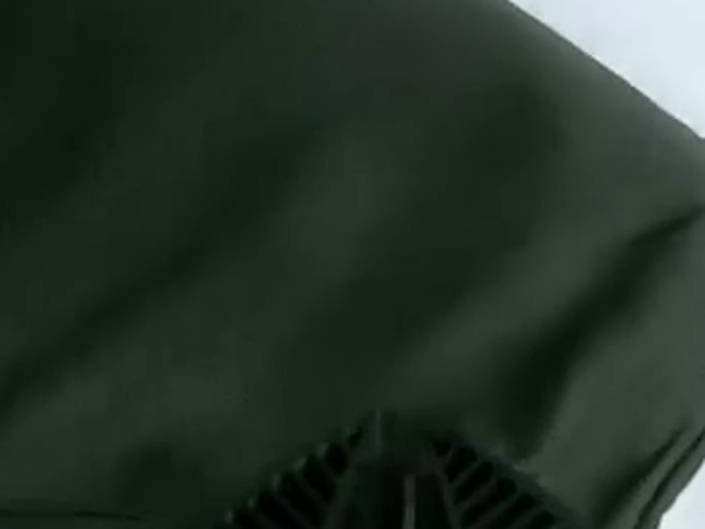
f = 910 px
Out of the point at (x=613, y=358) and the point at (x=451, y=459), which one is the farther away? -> The point at (x=613, y=358) is farther.
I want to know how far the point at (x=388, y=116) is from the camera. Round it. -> It's 6 in away.
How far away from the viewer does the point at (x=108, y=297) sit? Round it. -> 6 in or so.
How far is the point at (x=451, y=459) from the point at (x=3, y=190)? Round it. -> Just about 4 in.
